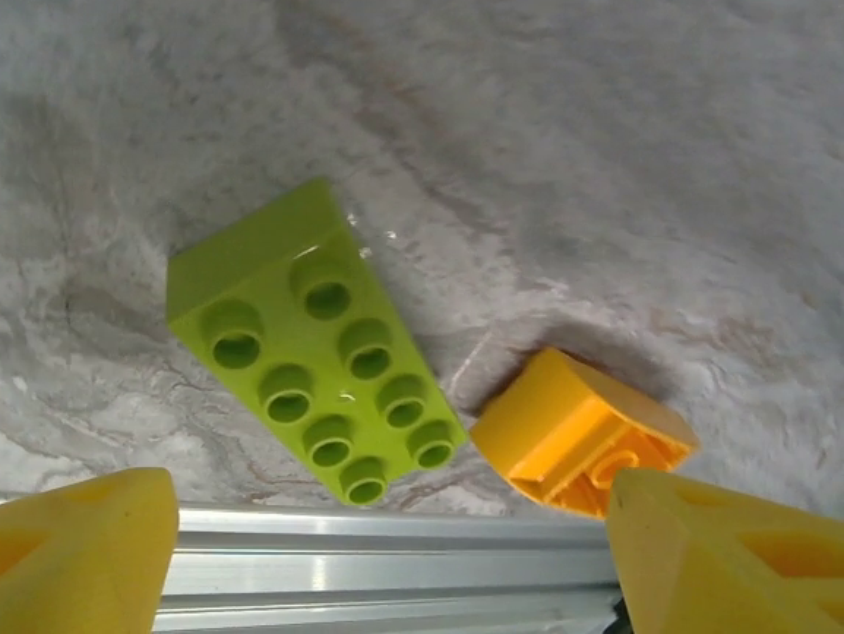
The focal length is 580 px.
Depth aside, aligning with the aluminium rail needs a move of 4.0 cm left and 7.6 cm down.
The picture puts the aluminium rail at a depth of 16.7 cm.
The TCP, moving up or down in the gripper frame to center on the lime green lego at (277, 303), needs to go 3.0 cm up.
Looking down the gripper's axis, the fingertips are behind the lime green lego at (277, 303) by 1.2 cm.
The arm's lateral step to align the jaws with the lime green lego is 1.8 cm left.
